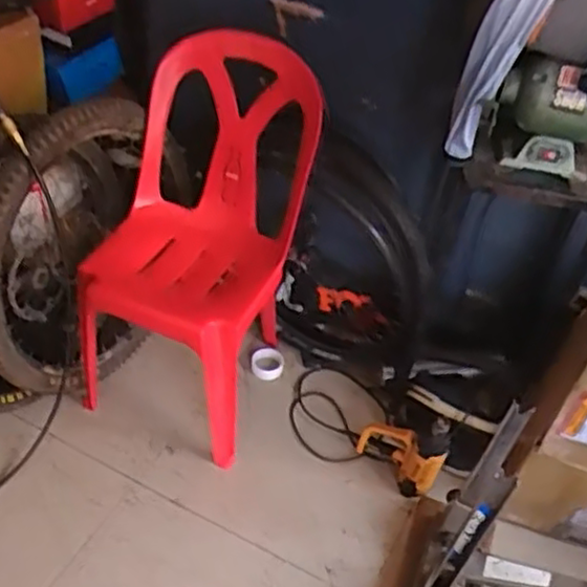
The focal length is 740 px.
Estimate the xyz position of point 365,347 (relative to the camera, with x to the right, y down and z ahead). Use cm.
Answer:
(18.7, 15.1, 194.3)

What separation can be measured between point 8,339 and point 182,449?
51.9 cm

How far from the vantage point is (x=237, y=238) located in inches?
65.33

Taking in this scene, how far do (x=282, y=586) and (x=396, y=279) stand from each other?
0.759 metres

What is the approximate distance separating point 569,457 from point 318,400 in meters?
0.631

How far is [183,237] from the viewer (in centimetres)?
167.1

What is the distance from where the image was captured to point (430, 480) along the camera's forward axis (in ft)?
5.366

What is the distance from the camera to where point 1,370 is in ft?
5.193

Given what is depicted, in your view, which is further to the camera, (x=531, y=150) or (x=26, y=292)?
(x=26, y=292)

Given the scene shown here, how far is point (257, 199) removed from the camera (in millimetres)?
1647

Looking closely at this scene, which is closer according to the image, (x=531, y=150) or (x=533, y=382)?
(x=531, y=150)

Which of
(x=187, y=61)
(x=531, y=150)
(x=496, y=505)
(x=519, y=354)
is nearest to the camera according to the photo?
(x=496, y=505)

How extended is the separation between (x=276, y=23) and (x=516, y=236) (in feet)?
2.321

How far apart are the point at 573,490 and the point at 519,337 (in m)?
0.407

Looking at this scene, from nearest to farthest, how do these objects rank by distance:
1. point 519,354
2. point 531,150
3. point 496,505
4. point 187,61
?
point 496,505, point 531,150, point 187,61, point 519,354

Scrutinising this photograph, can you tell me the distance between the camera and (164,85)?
160.8 cm

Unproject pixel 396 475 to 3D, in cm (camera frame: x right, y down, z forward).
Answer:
(24.2, 43.0, 168.5)

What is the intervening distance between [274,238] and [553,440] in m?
0.719

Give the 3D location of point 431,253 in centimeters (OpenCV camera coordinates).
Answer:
(33.2, -8.5, 183.9)

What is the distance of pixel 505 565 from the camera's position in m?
1.420

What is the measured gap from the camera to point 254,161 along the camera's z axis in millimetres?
1660

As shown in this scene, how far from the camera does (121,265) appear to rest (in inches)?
63.87

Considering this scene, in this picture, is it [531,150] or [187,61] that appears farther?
[187,61]
